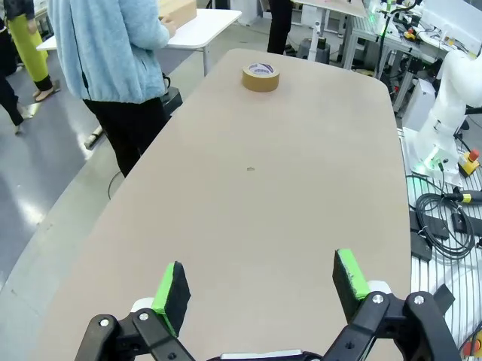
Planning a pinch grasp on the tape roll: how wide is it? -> 104 millimetres
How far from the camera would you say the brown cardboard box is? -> 1120 millimetres
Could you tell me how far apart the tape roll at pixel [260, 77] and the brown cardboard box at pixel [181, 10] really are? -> 749 millimetres
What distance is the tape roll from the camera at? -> 725 millimetres
